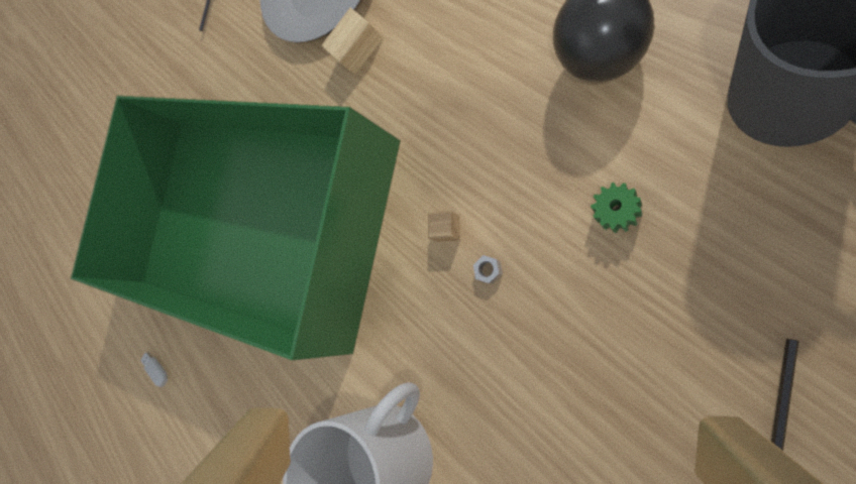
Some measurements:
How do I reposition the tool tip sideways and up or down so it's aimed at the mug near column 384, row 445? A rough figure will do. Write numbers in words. Left by fifty-two millimetres / down by one hundred thirty-two millimetres
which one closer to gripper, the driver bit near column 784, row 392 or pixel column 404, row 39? The driver bit near column 784, row 392
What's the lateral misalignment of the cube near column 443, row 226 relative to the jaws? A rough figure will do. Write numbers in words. Left by twelve millimetres
